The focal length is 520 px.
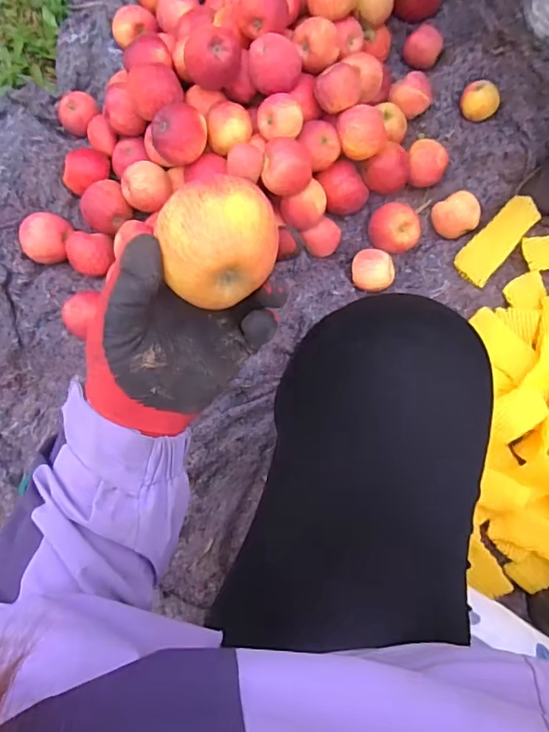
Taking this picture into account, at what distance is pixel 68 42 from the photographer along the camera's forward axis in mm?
981

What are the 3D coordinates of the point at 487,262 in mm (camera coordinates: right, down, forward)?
(350, -171, 860)

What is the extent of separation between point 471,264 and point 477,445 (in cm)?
52.3

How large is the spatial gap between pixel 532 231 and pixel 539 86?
0.885 feet

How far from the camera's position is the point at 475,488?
0.436 m

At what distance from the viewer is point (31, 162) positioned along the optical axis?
35.40 inches

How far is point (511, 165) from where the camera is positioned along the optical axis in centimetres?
91.0

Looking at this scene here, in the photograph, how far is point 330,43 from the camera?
818mm

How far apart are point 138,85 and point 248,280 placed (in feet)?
2.119

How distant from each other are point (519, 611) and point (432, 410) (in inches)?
22.44

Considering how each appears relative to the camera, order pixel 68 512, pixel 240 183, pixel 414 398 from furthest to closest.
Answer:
pixel 414 398
pixel 68 512
pixel 240 183

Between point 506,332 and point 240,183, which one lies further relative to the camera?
point 506,332

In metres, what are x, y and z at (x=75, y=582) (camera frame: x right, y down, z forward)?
(-0.125, 0.137, 0.329)

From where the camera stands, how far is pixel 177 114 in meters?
0.758

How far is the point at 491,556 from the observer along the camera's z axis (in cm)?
79.7

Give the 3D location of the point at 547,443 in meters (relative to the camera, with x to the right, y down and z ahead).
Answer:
(0.407, 0.115, 0.777)

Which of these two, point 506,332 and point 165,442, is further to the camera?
point 506,332

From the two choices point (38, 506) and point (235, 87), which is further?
point (235, 87)

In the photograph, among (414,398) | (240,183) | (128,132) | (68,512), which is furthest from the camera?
(128,132)

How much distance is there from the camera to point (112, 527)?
33.0 cm

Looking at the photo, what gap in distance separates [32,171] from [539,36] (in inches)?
36.72

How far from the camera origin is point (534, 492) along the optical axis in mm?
785

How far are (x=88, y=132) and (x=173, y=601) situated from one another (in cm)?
82.1
